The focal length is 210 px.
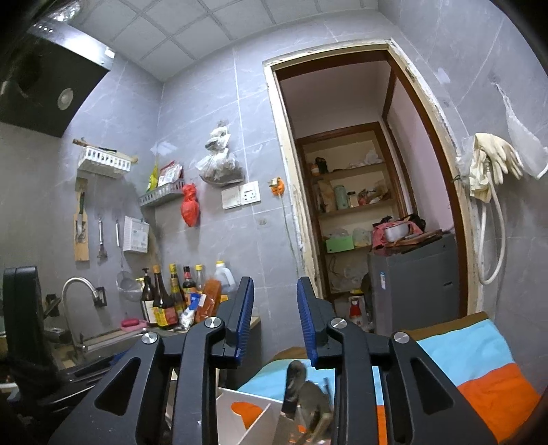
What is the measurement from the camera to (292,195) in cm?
80.2

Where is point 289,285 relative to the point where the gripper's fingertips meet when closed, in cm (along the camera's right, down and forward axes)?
(6.6, 18.3, 65.0)

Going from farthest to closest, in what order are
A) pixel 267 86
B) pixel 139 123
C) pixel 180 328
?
1. pixel 139 123
2. pixel 267 86
3. pixel 180 328

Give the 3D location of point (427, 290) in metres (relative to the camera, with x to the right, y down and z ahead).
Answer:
(0.871, 0.347, 0.898)

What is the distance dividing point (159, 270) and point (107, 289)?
0.270 metres

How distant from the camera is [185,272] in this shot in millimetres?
873

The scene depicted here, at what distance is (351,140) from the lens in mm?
2010

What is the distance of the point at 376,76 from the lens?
1358mm

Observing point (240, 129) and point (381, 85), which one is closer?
point (240, 129)

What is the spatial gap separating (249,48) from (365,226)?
5.982 ft

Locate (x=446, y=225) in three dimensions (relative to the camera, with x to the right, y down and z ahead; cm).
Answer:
(113.3, -1.9, 102.0)

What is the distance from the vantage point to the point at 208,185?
36.12 inches

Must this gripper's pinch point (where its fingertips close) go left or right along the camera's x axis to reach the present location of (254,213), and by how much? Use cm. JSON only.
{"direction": "left", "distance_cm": 7.1}

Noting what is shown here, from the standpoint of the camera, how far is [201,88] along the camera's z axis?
99.5cm

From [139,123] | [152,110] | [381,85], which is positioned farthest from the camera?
[381,85]

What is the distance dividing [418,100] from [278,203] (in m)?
0.867

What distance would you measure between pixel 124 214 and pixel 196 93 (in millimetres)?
798

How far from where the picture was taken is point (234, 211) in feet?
2.842

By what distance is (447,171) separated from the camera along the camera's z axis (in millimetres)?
655

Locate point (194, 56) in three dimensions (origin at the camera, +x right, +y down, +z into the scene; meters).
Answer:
(-0.525, -1.165, 1.003)

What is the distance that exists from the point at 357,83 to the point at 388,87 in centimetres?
37.5

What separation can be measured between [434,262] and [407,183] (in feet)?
3.171

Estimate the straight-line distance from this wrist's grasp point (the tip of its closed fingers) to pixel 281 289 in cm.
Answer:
68.9

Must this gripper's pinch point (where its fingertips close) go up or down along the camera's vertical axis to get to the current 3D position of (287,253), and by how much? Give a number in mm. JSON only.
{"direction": "down", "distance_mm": 59}

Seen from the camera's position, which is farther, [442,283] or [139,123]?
[139,123]

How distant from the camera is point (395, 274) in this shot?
964 millimetres

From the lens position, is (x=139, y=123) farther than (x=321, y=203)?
No
